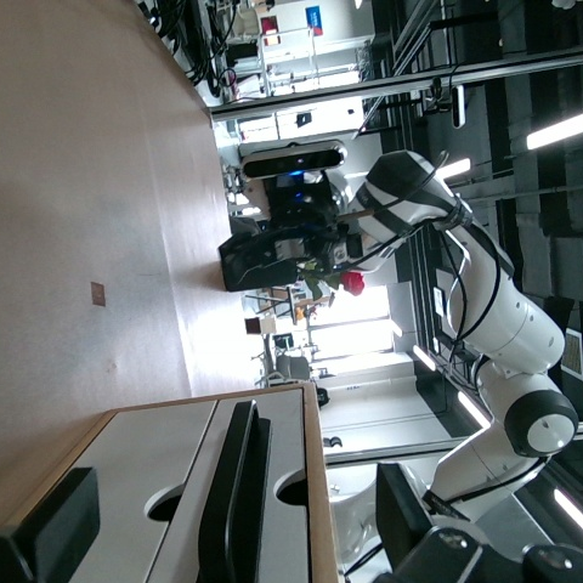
For someone behind the camera facing the same way, is the drawer @ column 142, row 454 on their left-hand side?
Yes.
If each half of the frame held a separate inventory, which half's inventory, right or left, would be missing the drawer @ column 142, row 454?
Right.
